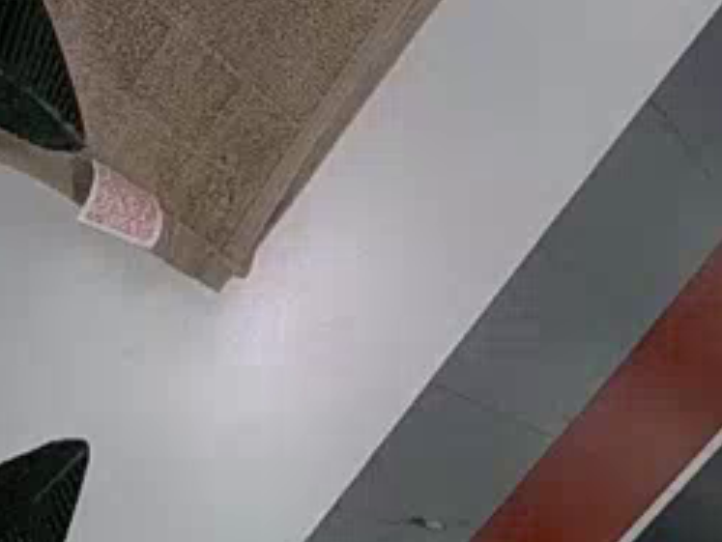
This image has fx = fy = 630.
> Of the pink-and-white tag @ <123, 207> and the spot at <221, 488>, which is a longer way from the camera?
spot at <221, 488>
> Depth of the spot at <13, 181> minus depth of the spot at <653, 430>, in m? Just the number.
-1.973
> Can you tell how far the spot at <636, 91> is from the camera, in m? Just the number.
0.322
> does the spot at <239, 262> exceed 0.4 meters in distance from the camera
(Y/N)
N
